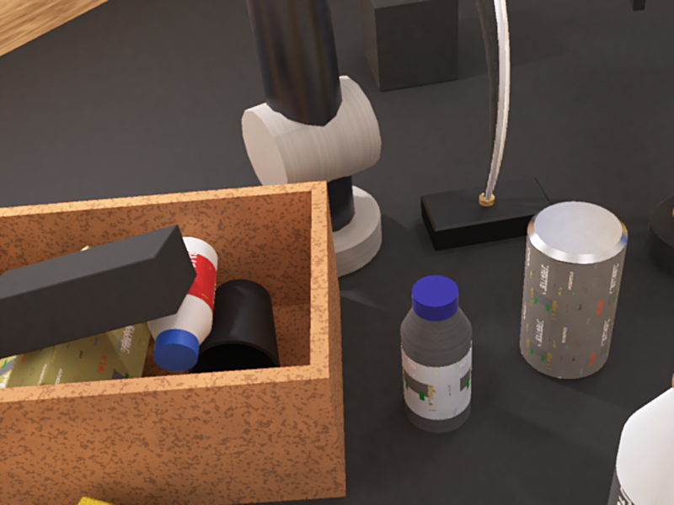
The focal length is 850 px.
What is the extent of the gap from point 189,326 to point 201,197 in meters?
0.114

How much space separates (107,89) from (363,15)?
1.077ft

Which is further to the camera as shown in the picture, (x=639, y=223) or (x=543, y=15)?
(x=543, y=15)

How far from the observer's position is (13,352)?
22.07 inches

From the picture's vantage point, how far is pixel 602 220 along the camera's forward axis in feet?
1.910

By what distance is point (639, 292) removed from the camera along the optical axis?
2.289ft

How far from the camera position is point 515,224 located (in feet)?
2.470

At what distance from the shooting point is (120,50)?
1.135 m

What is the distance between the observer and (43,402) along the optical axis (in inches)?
19.96

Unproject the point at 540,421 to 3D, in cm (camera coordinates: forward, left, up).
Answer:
(60.8, -14.5, -12.1)

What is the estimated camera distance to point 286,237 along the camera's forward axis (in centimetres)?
67.2

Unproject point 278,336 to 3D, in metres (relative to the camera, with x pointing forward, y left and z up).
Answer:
(0.692, 0.048, -0.068)

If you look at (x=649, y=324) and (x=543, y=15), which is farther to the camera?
(x=543, y=15)

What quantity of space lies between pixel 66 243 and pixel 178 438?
21.9cm

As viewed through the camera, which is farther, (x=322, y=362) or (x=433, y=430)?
(x=433, y=430)

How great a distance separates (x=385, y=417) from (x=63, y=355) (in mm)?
231

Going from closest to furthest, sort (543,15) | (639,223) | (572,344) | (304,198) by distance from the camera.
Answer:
1. (572,344)
2. (304,198)
3. (639,223)
4. (543,15)

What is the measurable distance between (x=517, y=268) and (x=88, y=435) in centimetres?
38.5

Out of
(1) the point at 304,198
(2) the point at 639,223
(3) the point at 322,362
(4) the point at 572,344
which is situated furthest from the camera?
(2) the point at 639,223

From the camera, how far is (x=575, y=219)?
58.5 cm

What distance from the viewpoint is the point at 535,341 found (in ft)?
2.041

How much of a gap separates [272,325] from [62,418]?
0.585ft

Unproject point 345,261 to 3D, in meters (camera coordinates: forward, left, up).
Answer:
(0.732, -0.007, -0.008)
